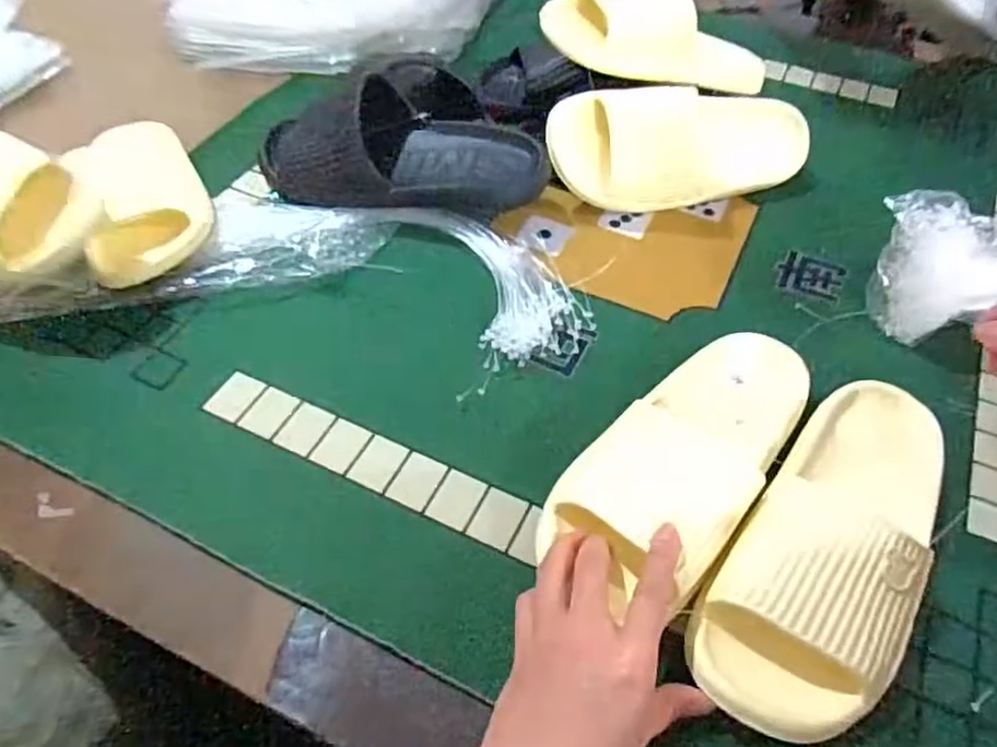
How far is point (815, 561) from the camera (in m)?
0.380
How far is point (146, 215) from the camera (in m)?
0.551
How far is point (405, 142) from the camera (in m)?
0.575
